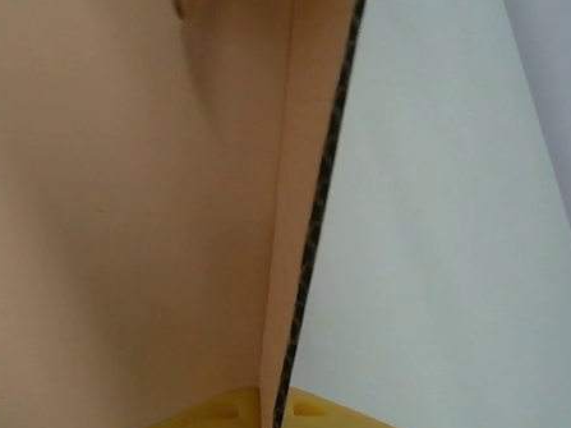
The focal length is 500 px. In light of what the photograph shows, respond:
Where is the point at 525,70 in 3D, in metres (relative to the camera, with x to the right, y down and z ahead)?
(0.201, -0.120, 0.429)

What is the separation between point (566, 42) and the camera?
0.406 metres

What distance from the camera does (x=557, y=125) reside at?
0.431m

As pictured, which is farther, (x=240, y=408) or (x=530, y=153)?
(x=530, y=153)

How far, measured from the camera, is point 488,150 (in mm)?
364

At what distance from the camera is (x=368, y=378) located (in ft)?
0.798

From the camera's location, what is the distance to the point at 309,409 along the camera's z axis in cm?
8.1

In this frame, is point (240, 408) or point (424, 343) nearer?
point (240, 408)

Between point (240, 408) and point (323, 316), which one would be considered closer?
point (240, 408)

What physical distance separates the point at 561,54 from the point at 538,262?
0.167 metres

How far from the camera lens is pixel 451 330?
301mm

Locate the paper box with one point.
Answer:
(36, 235)

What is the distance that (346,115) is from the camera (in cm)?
25.6

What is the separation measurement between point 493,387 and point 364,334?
14.0 cm

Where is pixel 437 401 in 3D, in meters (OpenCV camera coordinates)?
(0.085, 0.106, 0.283)

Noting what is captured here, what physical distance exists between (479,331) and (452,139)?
0.124 m

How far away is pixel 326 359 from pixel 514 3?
13.64 inches

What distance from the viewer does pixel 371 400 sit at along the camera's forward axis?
0.797ft
